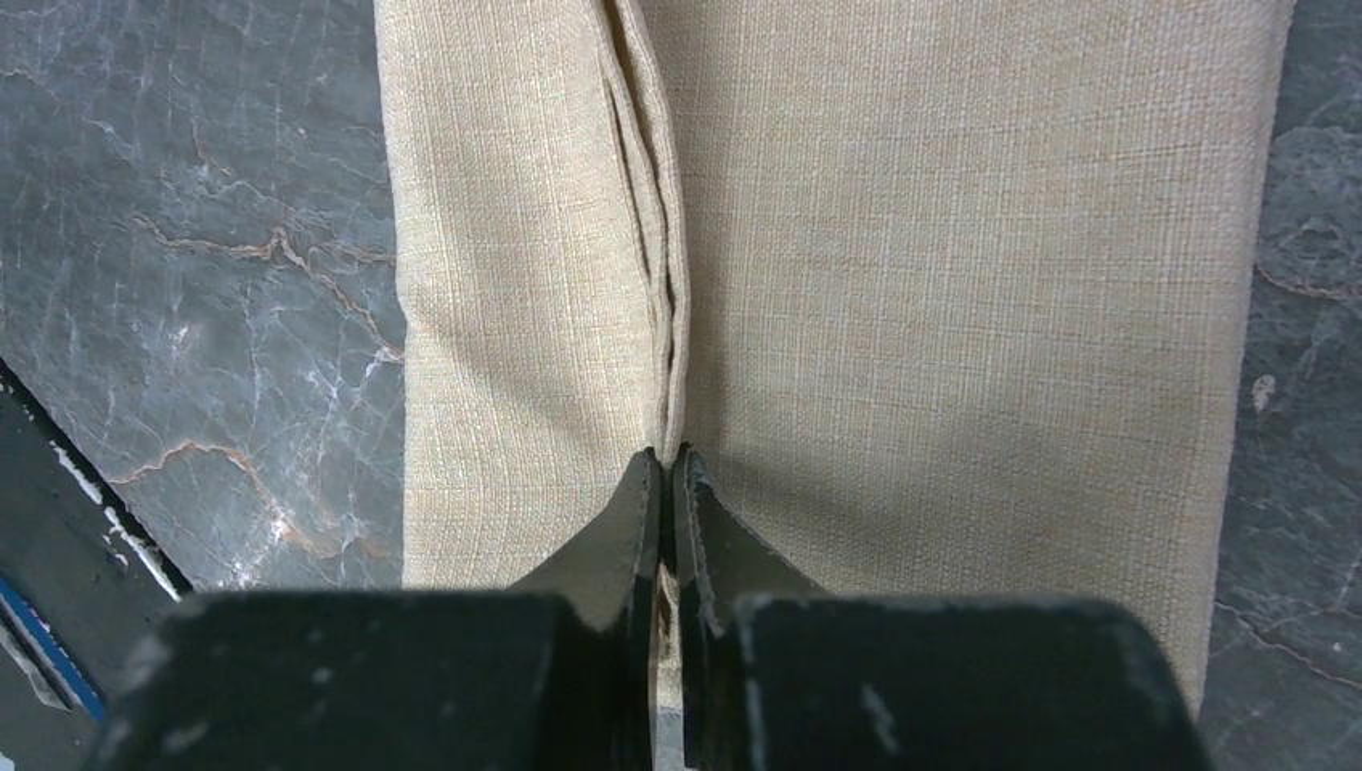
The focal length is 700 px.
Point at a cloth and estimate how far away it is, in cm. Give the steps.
Location: (929, 301)
Endpoints: (408, 352), (1240, 352)
Apparent size = 1240 − 408 = 832 px
True size ≈ 16.2 cm
Depth = focal length × true size / apparent size = 700 × 16.2 / 832 = 13.6 cm
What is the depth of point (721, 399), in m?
0.143
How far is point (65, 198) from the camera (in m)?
0.221
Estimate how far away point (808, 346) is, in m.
0.137
